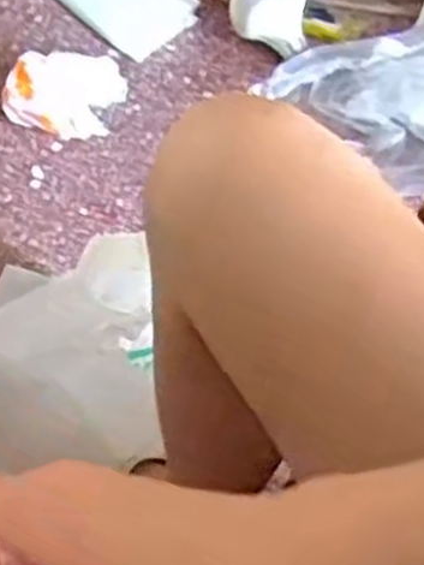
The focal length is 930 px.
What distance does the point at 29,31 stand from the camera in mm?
1235

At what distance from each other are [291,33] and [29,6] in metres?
0.355

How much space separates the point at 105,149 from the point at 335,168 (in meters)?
0.736

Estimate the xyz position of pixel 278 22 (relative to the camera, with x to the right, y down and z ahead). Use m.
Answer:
(0.085, -0.342, 1.246)

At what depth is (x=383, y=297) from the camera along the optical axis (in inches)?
17.23

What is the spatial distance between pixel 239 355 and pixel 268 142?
110 mm

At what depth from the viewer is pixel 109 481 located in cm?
30.0

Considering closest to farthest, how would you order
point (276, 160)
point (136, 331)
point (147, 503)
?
1. point (147, 503)
2. point (276, 160)
3. point (136, 331)

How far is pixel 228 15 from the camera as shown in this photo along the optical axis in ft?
4.212

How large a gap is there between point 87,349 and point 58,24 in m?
0.664

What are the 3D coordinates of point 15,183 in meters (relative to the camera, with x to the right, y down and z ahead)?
(-0.234, -0.118, 1.086)

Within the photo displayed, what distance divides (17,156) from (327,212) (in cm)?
74.8

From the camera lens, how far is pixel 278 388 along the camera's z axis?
0.466 meters

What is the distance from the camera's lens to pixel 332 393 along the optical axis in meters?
0.459

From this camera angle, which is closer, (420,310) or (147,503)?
(147,503)

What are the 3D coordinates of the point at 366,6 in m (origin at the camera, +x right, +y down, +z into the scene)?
(0.220, -0.396, 1.371)

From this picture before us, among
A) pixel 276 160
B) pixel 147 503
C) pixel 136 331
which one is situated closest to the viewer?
pixel 147 503

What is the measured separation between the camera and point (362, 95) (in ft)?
3.860

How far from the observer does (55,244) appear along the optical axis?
41.10 inches

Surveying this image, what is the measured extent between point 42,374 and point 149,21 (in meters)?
0.692

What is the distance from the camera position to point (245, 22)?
4.104 feet

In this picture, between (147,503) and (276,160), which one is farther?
(276,160)
